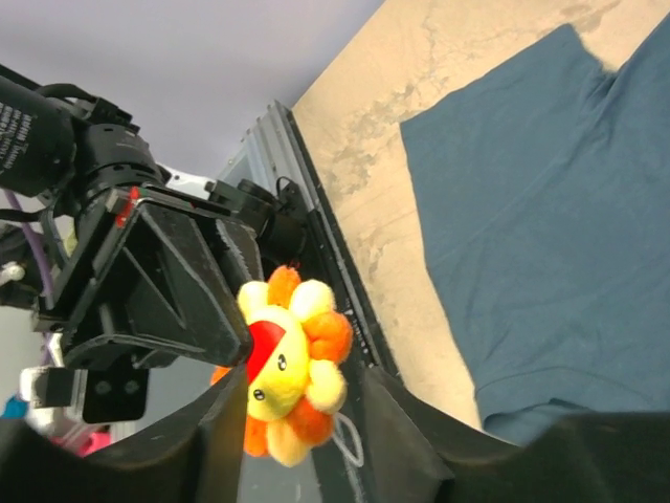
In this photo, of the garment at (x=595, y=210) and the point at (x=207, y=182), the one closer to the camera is the garment at (x=595, y=210).
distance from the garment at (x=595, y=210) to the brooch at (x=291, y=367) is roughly 328 millimeters
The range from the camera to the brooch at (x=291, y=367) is 148 millimeters.
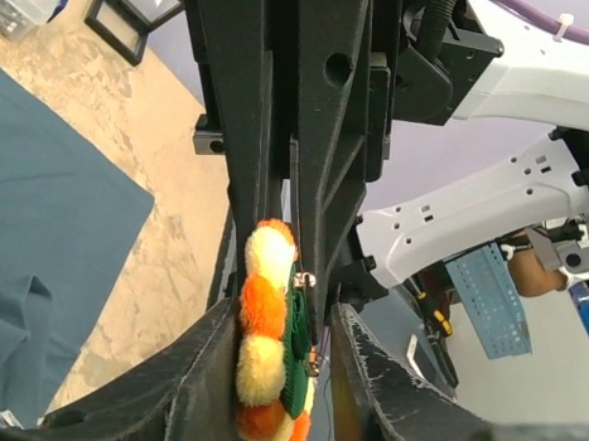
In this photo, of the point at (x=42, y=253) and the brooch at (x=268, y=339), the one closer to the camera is the brooch at (x=268, y=339).
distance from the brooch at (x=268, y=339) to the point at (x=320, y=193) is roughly 51 millimeters
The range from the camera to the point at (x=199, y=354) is 101 millimeters.
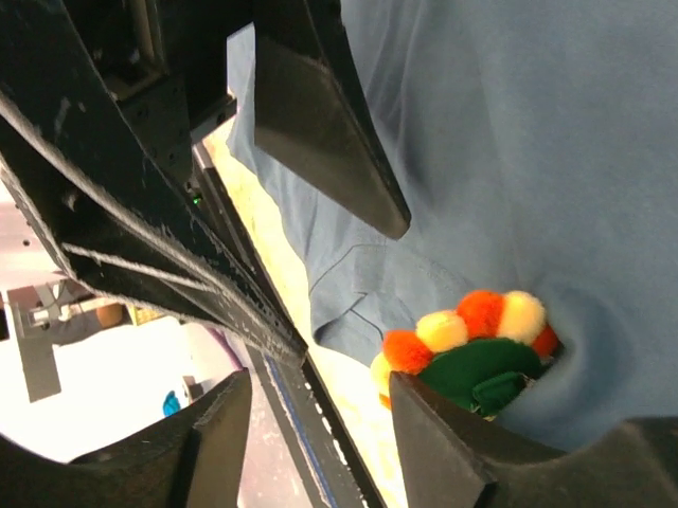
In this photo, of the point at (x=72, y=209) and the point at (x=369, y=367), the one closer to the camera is the point at (x=72, y=209).
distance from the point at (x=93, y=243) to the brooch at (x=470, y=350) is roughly 114 millimeters
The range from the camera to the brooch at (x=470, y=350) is 137 millimeters.
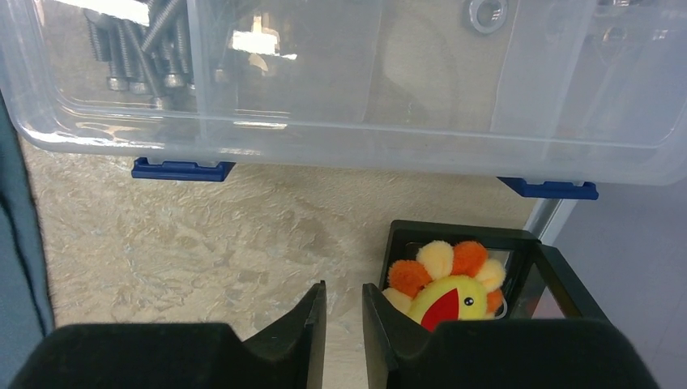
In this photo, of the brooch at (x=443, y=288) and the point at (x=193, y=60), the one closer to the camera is the point at (x=193, y=60).
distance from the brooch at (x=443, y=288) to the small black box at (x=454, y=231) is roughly 27 millimeters
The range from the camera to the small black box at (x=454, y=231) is 160 millimeters.
